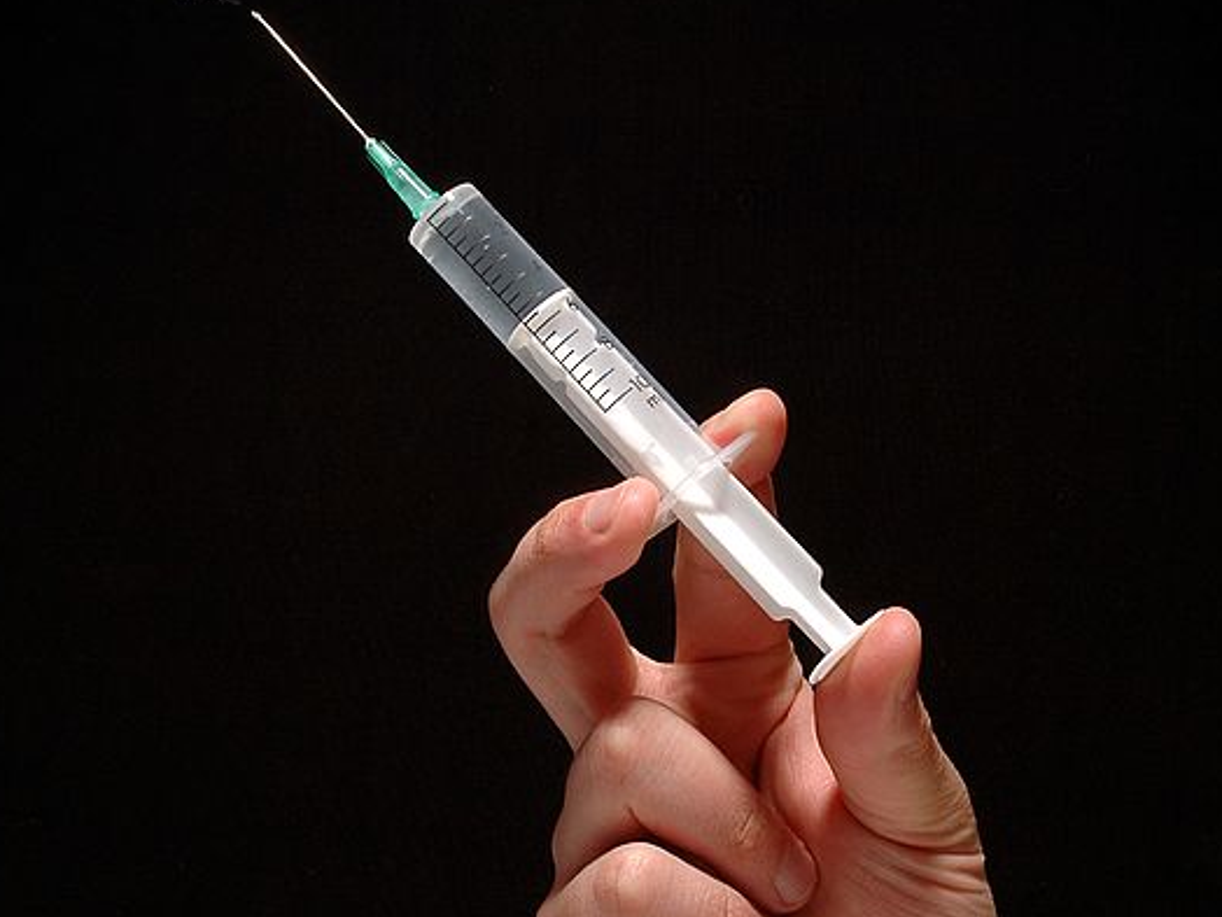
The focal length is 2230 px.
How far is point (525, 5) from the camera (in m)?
0.541
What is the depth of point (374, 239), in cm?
54.8
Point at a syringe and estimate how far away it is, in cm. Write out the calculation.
Location: (605, 393)
Edge pixels: (255, 15), (847, 645)
Apparent size = √((847 − 255)² + (645 − 15)²) = 865 px
Real size ≈ 15.5 cm
Distance from the camera = focal length × real size / apparent size = 2230 × 15.5 / 865 = 40.0 cm
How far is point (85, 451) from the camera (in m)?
0.556
